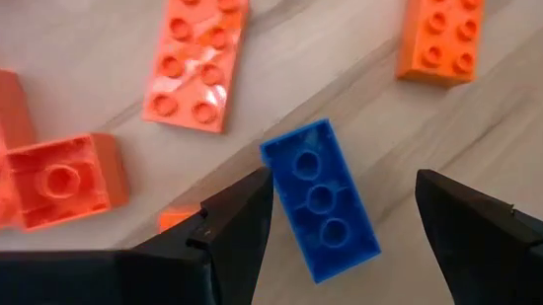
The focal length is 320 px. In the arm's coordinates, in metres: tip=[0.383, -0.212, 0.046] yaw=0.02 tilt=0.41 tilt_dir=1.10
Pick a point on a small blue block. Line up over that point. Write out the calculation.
Small blue block: at (303, 157)
Where the gripper would land: (323, 175)
Gap right in the picture ≈ -0.009 m
Gap up in the picture ≈ 0.007 m
Picture right, in the arm's axes = (cos(yaw), sin(yaw)) = (cos(0.02), sin(0.02)) = (1.000, 0.020)
Picture up, in the arm's axes = (-sin(yaw), cos(yaw)) = (-0.020, 1.000)
Move = gap right × picture right + gap up × picture up = -0.009 × (1.000, 0.020) + 0.007 × (-0.020, 1.000) = (-0.009, 0.007) m
Goal = tip + move = (0.383, -0.212) + (-0.009, 0.007) = (0.374, -0.205) m
Distance to move = √((-0.009)² + 0.007²) = 0.011 m
Lined up before moving (within 0.02 m)? 0.011 < 0.02, so yes
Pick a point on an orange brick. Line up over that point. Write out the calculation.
Orange brick: at (187, 101)
Where the gripper would land: (323, 175)
Gap right in the picture ≈ -0.057 m
Gap up in the picture ≈ 0.032 m
Picture right, in the arm's axes = (cos(yaw), sin(yaw)) = (cos(0.02), sin(0.02)) = (1.000, 0.020)
Picture up, in the arm's axes = (-sin(yaw), cos(yaw)) = (-0.020, 1.000)
Move = gap right × picture right + gap up × picture up = -0.057 × (1.000, 0.020) + 0.032 × (-0.020, 1.000) = (-0.058, 0.031) m
Goal = tip + move = (0.383, -0.212) + (-0.058, 0.031) = (0.325, -0.181) m
Distance to move = √((-0.058)² + 0.031²) = 0.066 m
Lined up before moving (within 0.02 m)? 0.066 ≥ 0.02, so no
